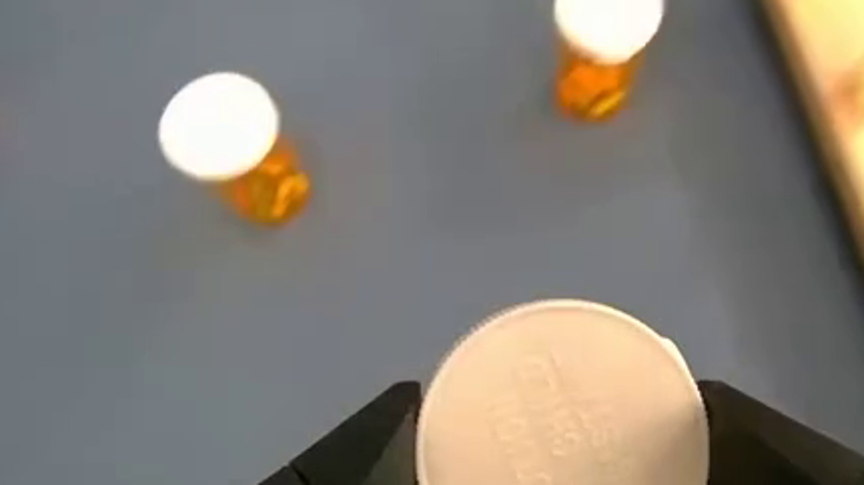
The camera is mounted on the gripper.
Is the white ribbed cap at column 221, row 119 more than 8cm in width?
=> No
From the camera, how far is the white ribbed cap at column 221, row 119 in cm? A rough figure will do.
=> Approx. 26cm
